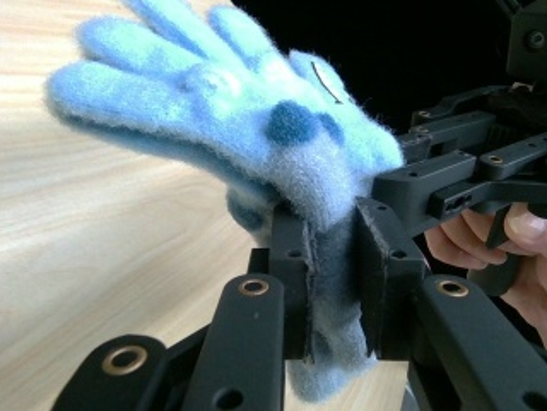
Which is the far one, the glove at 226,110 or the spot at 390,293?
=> The more distant is the glove at 226,110.
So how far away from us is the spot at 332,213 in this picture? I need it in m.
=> That's 0.090 m.
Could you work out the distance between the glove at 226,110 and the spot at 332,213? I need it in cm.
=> ~3.5 cm
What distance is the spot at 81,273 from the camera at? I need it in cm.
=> Depth: 20.1 cm.
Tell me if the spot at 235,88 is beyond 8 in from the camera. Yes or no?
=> no
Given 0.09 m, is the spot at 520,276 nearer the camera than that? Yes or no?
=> no
